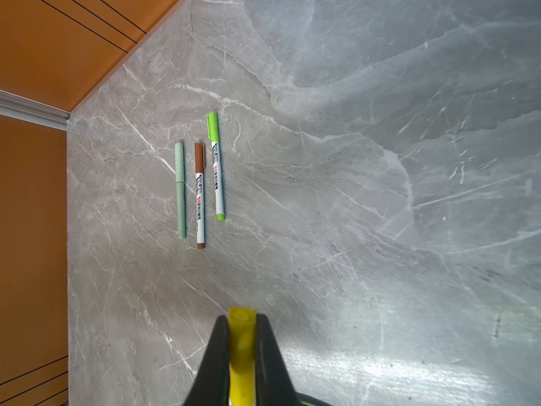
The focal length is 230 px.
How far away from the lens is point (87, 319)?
46.8 cm

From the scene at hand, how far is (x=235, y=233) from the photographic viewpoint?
0.292m

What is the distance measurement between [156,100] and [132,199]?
6.95 inches

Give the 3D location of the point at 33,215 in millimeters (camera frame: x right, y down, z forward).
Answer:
(-612, 29, 516)

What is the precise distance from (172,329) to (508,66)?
451 millimetres

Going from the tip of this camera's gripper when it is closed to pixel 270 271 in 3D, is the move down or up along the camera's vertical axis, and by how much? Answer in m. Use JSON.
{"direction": "down", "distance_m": 0.025}

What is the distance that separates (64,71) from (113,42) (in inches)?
6.43

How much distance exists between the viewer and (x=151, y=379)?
35.4cm

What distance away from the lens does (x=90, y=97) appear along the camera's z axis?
1.703 ft

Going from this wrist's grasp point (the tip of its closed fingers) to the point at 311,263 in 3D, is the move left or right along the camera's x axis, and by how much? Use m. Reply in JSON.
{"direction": "right", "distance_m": 0.053}

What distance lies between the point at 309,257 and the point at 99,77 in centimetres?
65.0

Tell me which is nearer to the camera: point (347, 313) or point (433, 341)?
point (433, 341)

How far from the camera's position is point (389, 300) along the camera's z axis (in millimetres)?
213

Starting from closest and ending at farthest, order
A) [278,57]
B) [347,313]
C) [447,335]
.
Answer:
[447,335], [347,313], [278,57]

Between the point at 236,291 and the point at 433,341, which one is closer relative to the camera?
the point at 433,341

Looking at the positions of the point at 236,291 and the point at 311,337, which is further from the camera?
the point at 236,291

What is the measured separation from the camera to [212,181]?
31.5 cm

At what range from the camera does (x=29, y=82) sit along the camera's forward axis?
19.10 inches

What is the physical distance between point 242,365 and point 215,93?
1.047 ft

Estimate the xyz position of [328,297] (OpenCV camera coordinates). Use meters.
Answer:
(0.055, 0.087, 0.237)

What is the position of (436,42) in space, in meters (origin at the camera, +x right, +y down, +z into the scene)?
(0.137, -0.126, 0.206)

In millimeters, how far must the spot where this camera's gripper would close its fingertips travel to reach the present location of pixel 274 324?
184

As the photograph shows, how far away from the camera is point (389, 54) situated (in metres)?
0.222

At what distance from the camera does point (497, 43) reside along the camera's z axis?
0.190 metres

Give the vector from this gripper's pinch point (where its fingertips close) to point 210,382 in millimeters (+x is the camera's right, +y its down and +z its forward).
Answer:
(-6, -3, -34)

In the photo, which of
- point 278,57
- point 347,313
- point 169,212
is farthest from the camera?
point 169,212
